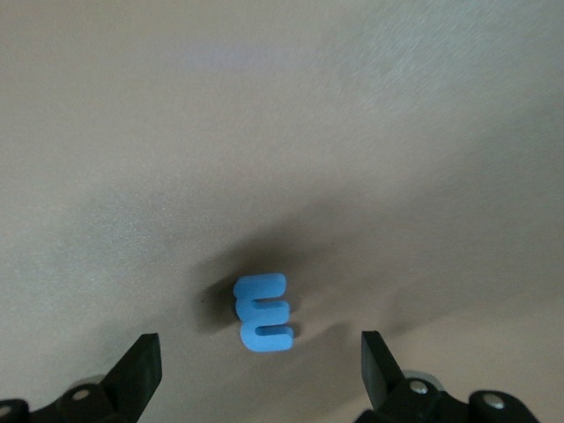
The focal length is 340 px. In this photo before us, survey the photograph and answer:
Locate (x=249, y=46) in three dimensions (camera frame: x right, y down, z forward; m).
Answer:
(-0.014, -0.070, 0.143)

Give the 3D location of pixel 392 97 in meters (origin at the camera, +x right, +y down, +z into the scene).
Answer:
(0.046, -0.049, 0.144)

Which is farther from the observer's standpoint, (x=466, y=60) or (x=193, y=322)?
(x=193, y=322)

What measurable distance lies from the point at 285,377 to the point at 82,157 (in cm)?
14.5

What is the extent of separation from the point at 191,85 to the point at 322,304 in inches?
4.59

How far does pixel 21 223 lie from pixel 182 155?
0.291 feet

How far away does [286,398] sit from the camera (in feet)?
0.572

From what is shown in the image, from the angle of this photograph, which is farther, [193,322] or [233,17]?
[193,322]

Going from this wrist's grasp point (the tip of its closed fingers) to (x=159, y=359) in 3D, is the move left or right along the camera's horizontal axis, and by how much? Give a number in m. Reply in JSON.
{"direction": "left", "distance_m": 0.044}

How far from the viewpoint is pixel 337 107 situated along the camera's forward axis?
5.75 inches

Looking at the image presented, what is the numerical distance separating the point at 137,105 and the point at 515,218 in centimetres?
17.6

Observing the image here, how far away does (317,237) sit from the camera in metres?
0.157

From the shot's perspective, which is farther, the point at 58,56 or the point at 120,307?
the point at 120,307

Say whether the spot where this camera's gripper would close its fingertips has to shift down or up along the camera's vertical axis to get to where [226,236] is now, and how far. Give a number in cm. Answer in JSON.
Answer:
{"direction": "up", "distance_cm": 4.9}

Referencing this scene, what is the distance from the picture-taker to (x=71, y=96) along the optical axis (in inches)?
5.97

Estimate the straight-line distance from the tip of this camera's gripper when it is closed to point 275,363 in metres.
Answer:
0.019

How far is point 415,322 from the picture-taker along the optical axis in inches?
6.39

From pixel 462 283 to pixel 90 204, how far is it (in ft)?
0.586

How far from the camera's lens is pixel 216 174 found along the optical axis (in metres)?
0.155

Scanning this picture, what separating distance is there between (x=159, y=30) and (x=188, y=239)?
9.2 cm

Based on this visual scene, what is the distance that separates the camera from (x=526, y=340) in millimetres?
161

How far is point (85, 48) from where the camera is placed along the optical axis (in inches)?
5.80

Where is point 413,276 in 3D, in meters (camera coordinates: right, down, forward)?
(0.060, 0.029, 0.158)

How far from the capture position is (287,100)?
0.481ft

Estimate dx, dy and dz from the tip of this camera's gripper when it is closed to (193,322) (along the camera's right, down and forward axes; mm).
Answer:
(-34, -5, 6)
